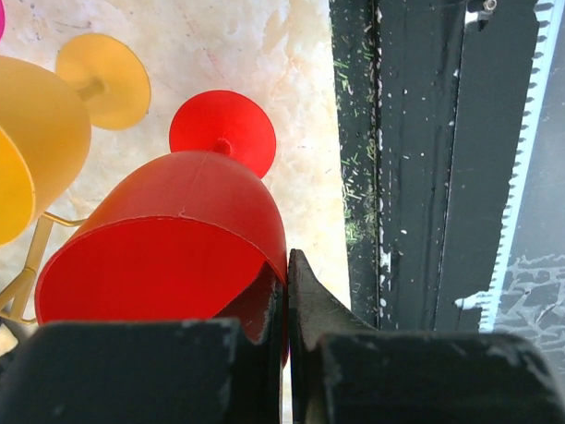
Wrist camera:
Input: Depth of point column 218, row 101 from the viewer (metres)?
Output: 0.236 m
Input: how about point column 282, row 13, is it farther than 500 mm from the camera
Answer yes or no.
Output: no
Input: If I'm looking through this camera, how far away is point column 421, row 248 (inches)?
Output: 14.2 in
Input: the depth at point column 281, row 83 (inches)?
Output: 11.3 in
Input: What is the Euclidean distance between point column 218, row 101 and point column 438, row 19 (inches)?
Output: 6.7 in
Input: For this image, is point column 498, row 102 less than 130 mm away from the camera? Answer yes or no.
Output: no
